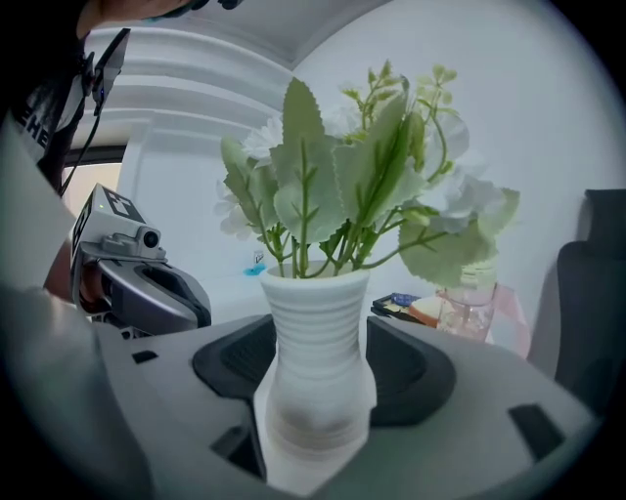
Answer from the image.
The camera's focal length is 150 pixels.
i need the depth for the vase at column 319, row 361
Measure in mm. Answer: 67 mm
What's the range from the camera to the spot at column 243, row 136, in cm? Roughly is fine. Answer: 92 cm
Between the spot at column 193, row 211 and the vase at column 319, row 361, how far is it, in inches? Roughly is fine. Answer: 39 in
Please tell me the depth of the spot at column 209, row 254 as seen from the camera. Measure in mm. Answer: 747 mm
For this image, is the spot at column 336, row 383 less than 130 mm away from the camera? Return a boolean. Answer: True
